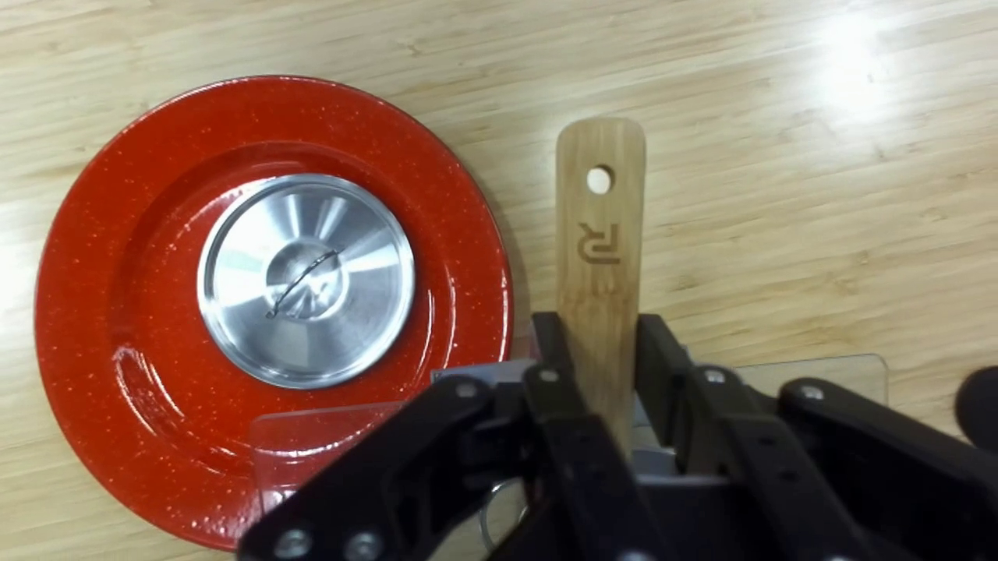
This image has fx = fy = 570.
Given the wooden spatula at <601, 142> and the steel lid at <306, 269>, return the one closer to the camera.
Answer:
the wooden spatula
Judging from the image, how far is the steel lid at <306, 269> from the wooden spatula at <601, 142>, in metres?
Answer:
about 0.21 m
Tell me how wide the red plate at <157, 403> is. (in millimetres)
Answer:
about 251 mm
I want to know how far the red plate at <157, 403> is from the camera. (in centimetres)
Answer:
about 32 cm
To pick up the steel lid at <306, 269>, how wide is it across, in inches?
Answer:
about 5 in
